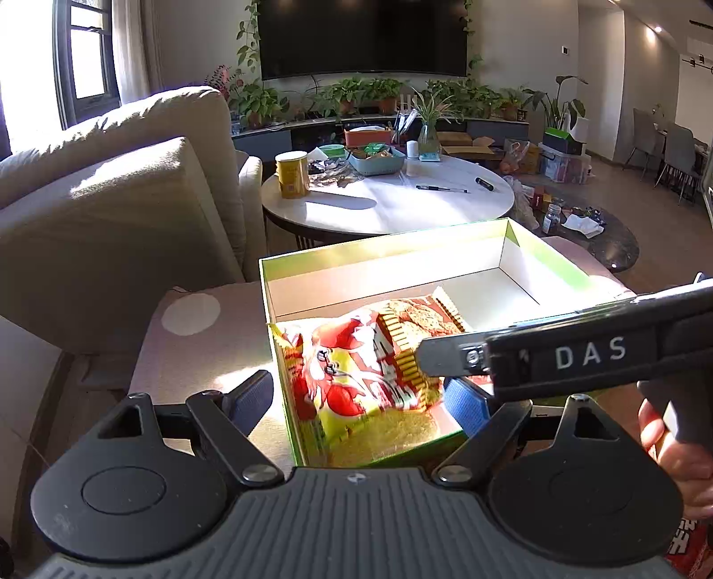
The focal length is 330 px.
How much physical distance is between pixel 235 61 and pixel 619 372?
2.519 metres

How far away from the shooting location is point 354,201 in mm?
817

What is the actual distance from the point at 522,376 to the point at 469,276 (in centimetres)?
30.5

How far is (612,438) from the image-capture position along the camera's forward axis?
0.063 metres

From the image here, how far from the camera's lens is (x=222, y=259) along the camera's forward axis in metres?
0.500

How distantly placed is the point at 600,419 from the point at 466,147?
2359 millimetres

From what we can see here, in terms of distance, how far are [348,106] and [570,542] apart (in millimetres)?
2448

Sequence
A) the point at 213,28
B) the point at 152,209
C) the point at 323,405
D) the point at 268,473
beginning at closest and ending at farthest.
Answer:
1. the point at 268,473
2. the point at 323,405
3. the point at 152,209
4. the point at 213,28

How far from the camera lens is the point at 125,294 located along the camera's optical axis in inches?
17.84

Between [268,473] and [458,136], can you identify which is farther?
[458,136]

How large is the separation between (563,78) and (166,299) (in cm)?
323.3

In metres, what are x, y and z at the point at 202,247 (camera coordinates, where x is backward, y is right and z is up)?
(-0.438, -0.218, 0.072)

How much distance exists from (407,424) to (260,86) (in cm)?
242.9

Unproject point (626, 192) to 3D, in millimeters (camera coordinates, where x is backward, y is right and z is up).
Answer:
(-2328, 2637, 1025)

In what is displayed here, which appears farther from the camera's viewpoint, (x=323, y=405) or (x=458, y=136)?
(x=458, y=136)

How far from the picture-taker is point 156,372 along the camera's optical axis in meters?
0.270

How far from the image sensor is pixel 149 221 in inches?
13.99

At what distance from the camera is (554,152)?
2.149m

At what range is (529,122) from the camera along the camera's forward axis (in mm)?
2368

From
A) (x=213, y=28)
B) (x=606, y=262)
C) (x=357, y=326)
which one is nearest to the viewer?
(x=357, y=326)

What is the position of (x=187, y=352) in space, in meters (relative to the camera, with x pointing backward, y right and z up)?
(-0.292, -0.162, -0.053)

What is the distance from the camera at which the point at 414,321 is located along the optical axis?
8.54 inches

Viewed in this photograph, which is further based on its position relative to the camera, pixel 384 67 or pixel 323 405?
pixel 384 67
